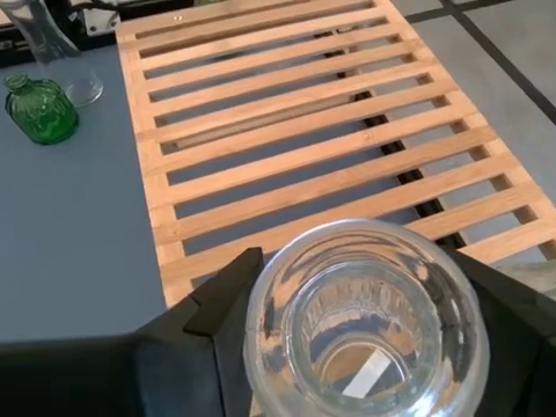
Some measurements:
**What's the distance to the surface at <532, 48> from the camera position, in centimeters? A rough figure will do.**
168 centimeters

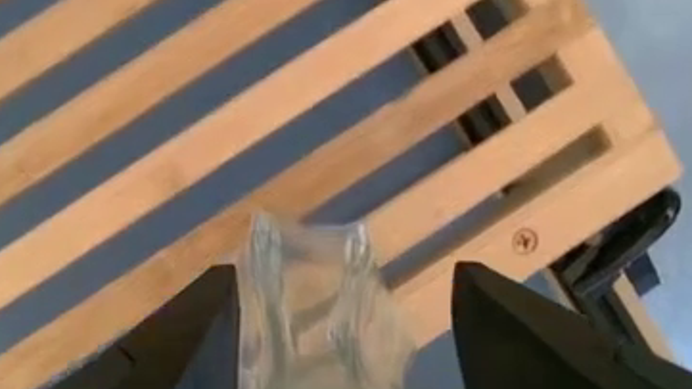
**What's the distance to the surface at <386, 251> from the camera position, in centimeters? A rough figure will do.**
20 centimeters

